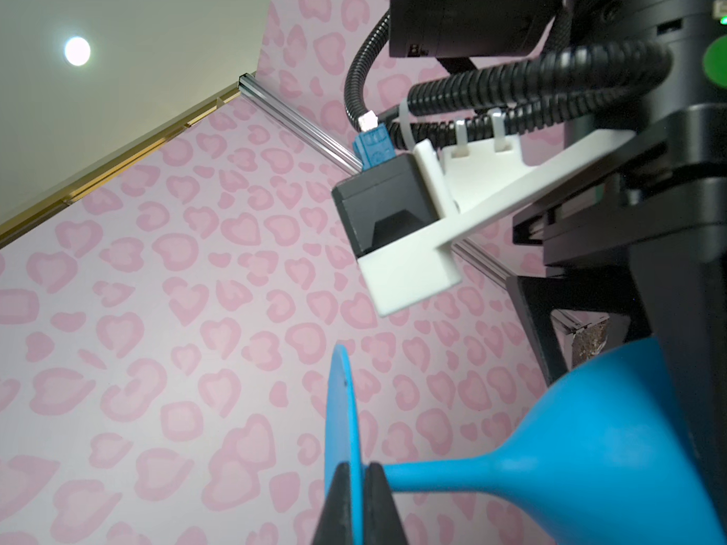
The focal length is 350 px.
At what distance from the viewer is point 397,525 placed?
69 millimetres

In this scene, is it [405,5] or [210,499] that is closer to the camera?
[405,5]

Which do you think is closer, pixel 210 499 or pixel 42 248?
pixel 210 499

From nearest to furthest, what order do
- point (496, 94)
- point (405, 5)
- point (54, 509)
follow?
point (496, 94)
point (405, 5)
point (54, 509)

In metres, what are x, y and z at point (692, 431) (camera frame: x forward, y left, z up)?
(0.086, -0.080, -0.036)

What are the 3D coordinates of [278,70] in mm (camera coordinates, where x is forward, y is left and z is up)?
(790, 191, 420)

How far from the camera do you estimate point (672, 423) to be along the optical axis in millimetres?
94

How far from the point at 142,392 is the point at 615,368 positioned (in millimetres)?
536

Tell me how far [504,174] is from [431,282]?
0.163ft

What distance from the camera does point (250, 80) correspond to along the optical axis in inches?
32.03

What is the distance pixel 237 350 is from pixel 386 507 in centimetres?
51.8

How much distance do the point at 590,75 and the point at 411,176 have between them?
0.169 feet

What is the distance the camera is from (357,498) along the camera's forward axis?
7.5 centimetres

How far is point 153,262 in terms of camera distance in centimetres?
56.3

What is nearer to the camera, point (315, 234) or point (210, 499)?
point (210, 499)

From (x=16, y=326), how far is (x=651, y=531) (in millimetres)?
639

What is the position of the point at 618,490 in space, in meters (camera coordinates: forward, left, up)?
(0.092, -0.067, -0.054)

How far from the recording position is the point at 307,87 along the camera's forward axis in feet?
2.583

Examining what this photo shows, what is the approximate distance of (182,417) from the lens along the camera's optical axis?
471 millimetres

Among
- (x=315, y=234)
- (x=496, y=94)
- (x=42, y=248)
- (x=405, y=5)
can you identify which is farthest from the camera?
(x=315, y=234)

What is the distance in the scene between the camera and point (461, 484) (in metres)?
0.107

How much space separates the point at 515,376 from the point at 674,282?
0.725 m

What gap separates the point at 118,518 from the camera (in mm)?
394
